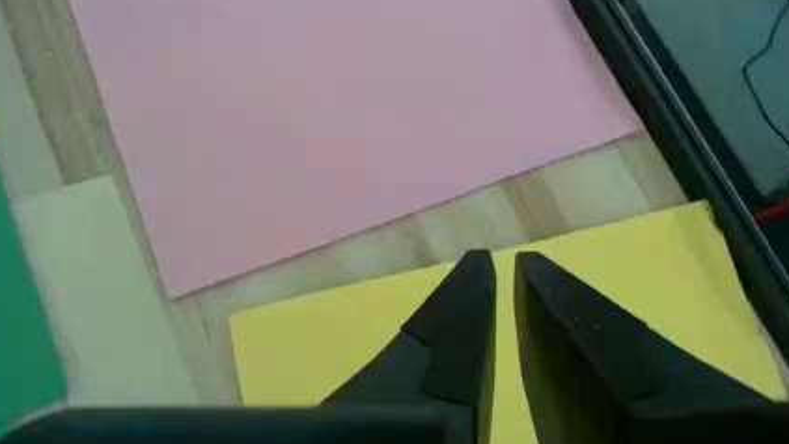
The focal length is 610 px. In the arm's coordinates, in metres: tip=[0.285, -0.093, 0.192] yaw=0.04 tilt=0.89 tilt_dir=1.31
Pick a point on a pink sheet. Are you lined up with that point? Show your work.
Pink sheet: at (349, 66)
Going straight down, the gripper lands at: (326, 405)
Gap right in the picture ~ -0.006 m (measured parallel to the ground, though from here the point appears right of the landing spot)
Gap up in the picture ~ 0.183 m
Picture right, in the arm's axes = (cos(yaw), sin(yaw)) = (cos(0.04), sin(0.04)) = (0.999, 0.040)
Picture up, in the arm's axes = (-sin(yaw), cos(yaw)) = (-0.040, 0.999)
Move = gap right * picture right + gap up * picture up = -0.006 * (0.999, 0.040) + 0.183 * (-0.040, 0.999) = (-0.013, 0.183) m
Goal = tip + move = (0.285, -0.093) + (-0.013, 0.183) = (0.272, 0.090) m
Length of the move = sqrt((-0.013)**2 + 0.183**2) = 0.183 m
Lined up (within 0.02 m)? 0.183 >= 0.02, so no
